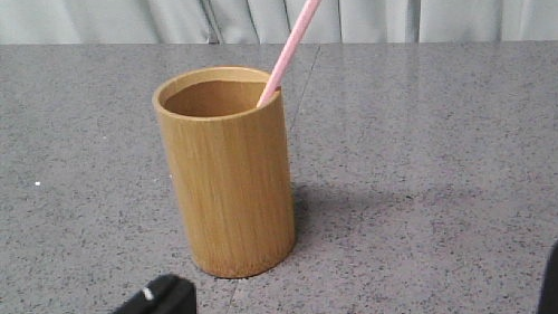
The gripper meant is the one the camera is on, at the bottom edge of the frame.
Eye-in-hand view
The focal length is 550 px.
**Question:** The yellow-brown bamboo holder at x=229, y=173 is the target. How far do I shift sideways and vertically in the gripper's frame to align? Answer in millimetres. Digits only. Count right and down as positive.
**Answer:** [-84, 60]

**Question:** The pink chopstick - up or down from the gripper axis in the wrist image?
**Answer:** up

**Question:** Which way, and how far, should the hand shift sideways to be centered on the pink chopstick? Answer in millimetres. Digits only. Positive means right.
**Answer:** -40

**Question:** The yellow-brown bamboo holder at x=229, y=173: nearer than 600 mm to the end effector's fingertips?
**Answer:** yep

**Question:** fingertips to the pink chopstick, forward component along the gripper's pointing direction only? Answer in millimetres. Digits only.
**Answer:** 246

